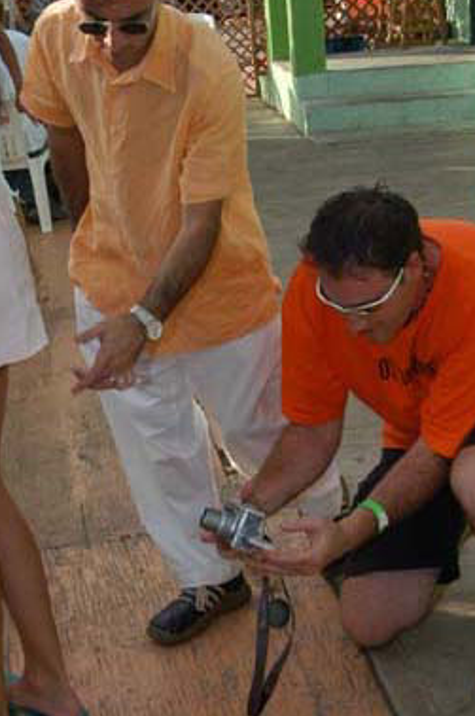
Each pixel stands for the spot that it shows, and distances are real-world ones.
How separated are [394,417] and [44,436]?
1.93 metres

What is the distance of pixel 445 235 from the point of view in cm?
303

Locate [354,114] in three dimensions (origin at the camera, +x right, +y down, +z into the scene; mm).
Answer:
(909, -1885, 10633)

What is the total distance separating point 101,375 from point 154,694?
2.49 feet

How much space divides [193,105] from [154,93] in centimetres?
10

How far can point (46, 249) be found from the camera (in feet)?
25.9

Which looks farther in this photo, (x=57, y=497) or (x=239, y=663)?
(x=57, y=497)

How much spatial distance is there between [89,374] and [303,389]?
51 cm

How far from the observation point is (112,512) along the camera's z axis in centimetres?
416

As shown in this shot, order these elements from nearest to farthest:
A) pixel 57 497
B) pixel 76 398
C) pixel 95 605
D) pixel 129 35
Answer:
pixel 129 35 → pixel 95 605 → pixel 57 497 → pixel 76 398

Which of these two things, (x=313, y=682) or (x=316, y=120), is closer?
(x=313, y=682)

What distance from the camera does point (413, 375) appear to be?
3042 millimetres

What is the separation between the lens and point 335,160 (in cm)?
958

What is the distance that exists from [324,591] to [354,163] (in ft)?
20.2

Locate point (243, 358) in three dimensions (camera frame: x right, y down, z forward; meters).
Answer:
(0.01, 0.00, 3.25)

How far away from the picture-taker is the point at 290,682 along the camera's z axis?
3.13 m

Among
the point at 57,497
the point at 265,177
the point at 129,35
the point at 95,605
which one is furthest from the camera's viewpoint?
the point at 265,177

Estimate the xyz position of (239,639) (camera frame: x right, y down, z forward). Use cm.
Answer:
(0, 68, 334)

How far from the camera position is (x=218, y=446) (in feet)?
13.4

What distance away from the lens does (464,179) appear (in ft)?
27.5

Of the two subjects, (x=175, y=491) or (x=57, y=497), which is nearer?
(x=175, y=491)

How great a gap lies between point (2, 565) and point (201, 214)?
866 millimetres

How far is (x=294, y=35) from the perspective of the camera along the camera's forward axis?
10.7 meters
